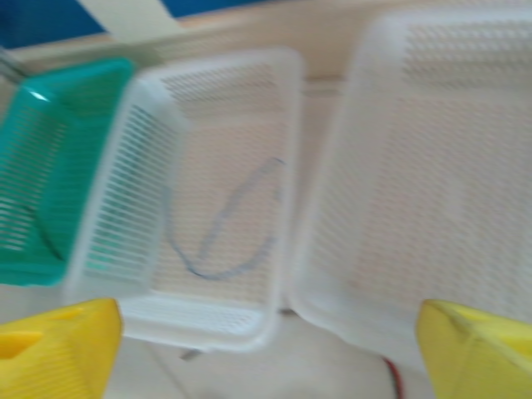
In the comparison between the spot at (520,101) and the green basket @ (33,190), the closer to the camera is the spot at (520,101).
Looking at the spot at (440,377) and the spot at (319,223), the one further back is the spot at (319,223).
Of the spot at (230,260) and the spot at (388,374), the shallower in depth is the spot at (388,374).
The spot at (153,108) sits 0.490 meters from the camera.
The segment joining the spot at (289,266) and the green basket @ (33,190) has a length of 0.527 meters.
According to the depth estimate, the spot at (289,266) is 0.300 meters from the camera.
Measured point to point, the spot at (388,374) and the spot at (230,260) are 0.222 meters apart.
